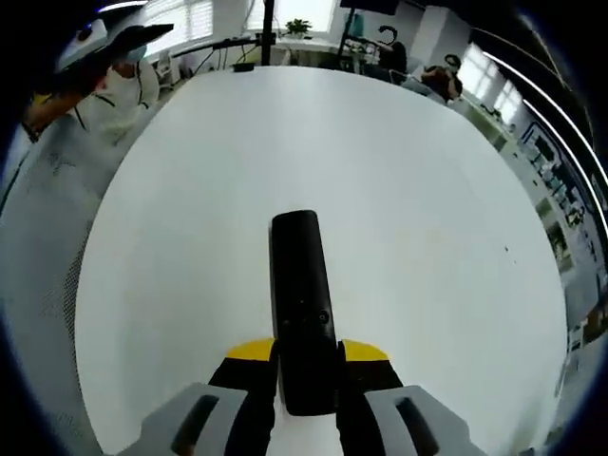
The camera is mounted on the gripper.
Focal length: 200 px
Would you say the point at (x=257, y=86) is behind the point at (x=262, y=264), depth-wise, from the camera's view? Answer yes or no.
Yes
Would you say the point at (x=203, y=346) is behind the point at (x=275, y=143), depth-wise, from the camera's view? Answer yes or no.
No
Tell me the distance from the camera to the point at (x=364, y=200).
About 0.209m
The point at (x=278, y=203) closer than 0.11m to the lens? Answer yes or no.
No
